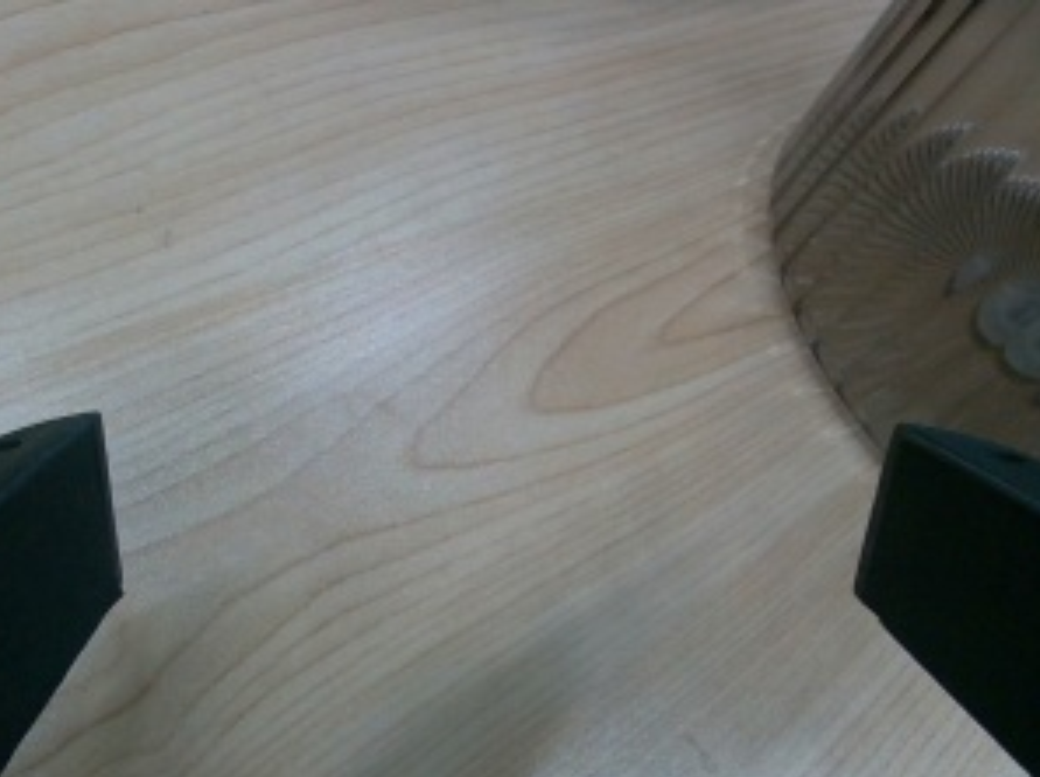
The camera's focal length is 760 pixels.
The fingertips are 2.1 cm off the table.
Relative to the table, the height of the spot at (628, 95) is 0.0 cm.
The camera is 11.7 cm above the table.
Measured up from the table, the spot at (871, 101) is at 4.0 cm.
